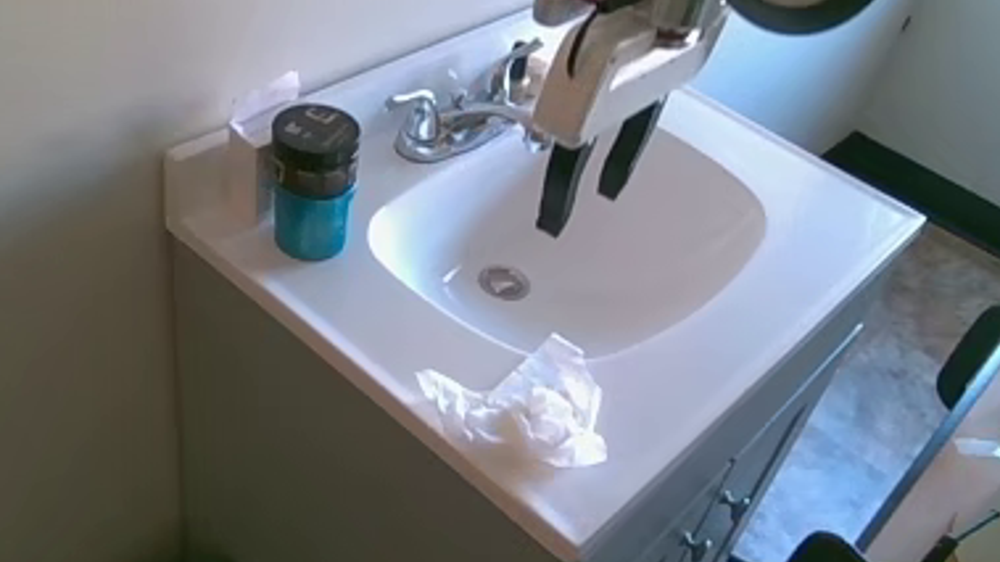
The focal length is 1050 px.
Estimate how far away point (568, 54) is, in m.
0.650
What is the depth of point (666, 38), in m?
0.694
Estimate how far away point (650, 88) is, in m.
0.739
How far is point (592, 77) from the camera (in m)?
0.654
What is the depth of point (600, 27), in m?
0.652
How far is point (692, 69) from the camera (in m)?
0.789
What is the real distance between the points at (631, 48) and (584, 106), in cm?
5.0
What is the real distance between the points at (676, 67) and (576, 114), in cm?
13.5
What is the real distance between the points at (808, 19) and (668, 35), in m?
0.148
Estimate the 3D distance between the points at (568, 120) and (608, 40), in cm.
5.5
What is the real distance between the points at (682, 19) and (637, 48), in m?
0.033
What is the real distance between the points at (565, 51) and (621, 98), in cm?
6.7
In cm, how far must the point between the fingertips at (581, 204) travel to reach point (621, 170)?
4.5
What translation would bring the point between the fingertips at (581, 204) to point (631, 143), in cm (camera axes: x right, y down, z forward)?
3.8, -4.7, -0.3
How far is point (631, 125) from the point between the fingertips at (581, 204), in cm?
7.1
